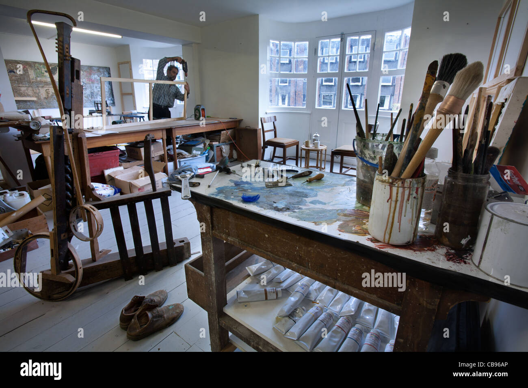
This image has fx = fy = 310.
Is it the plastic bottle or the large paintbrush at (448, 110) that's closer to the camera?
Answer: The large paintbrush
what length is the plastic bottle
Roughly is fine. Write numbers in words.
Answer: Nineteen centimetres
